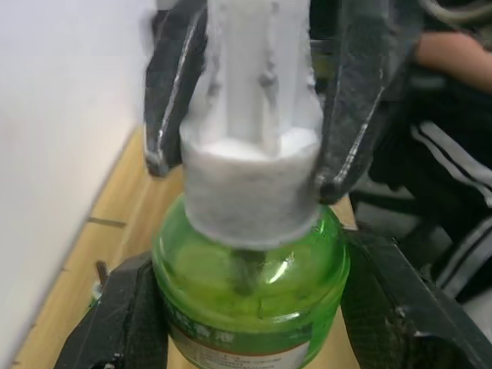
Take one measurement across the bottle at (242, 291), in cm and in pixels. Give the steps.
True size ≈ 3.6 cm
Opposite edges: (158, 285), (340, 299)
Apparent size = √((340 − 158)² + (299 − 285)²) = 183 px
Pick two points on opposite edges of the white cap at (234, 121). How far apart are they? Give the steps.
True size ≈ 2.2 cm
Opposite edges: (183, 121), (321, 121)
Apparent size = 321 − 183 = 138 px
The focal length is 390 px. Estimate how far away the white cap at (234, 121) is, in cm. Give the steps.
Depth = focal length × true size ÷ apparent size = 390 × 2.2 ÷ 138 = 6.2 cm
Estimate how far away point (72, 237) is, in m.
0.385
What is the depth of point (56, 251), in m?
0.375
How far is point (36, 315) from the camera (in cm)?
31.2
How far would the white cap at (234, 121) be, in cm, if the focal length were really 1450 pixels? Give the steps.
Depth = focal length × true size ÷ apparent size = 1450 × 2.2 ÷ 138 = 23.1 cm
